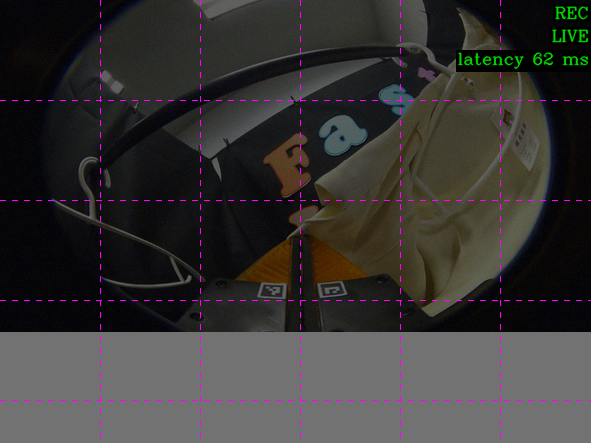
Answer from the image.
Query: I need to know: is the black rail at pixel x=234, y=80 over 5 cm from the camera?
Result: yes
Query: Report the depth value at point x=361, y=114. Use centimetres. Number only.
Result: 77.3
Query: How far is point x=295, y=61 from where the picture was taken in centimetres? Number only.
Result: 10.9
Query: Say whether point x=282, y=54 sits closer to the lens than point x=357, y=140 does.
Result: no
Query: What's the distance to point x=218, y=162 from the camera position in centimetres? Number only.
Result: 108.3
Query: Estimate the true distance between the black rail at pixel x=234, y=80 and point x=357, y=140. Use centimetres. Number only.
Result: 69.5
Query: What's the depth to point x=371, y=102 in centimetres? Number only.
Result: 78.2
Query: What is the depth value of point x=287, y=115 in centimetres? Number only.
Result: 103.0
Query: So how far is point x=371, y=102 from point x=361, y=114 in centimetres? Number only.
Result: 11.8
